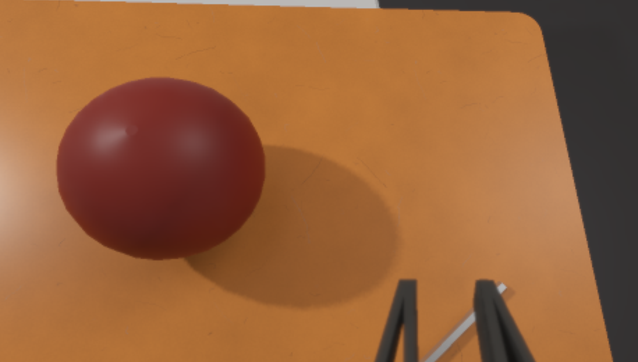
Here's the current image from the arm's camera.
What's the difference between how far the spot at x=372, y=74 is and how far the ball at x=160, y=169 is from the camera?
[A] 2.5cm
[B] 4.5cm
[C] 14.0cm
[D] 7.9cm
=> [D] 7.9cm
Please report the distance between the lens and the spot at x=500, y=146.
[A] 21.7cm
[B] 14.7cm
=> [A] 21.7cm
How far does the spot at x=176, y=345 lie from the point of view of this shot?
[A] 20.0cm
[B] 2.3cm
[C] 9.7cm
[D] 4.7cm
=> [A] 20.0cm
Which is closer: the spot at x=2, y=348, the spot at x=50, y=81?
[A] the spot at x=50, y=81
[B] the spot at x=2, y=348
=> [B] the spot at x=2, y=348
